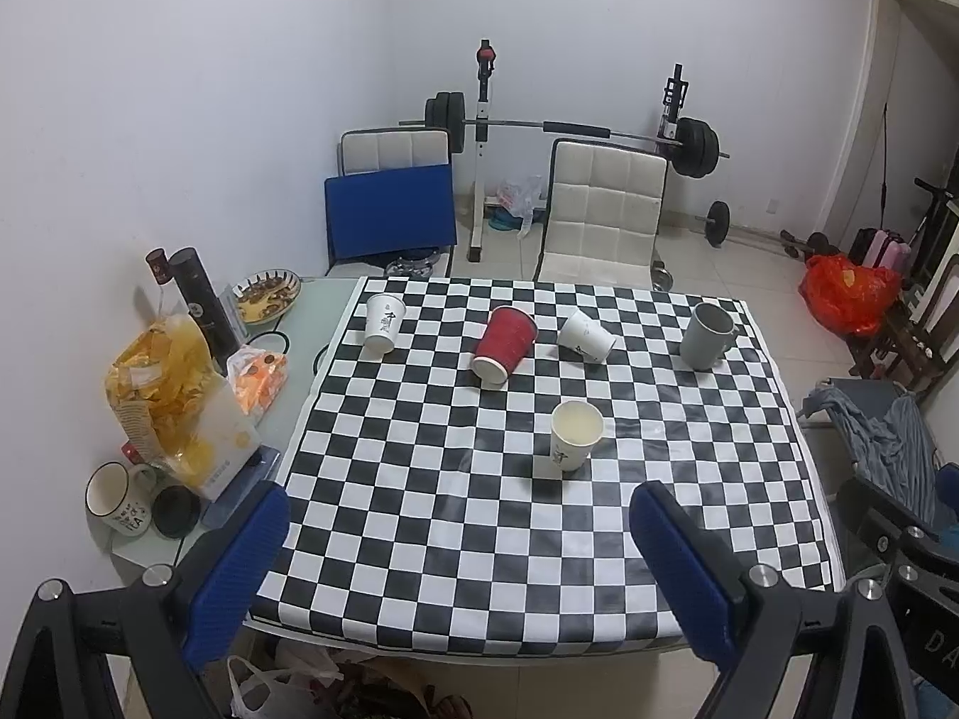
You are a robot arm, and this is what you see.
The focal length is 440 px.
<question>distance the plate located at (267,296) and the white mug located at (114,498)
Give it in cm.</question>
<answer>53.7 cm</answer>
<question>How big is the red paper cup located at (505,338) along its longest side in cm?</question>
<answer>13.8 cm</answer>
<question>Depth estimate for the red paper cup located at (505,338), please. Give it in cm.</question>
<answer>69.5 cm</answer>
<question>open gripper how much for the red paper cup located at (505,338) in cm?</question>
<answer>7.6 cm</answer>
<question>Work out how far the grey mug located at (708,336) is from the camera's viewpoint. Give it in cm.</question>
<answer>67.6 cm</answer>
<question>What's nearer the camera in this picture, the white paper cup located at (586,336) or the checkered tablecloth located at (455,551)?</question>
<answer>The checkered tablecloth</answer>
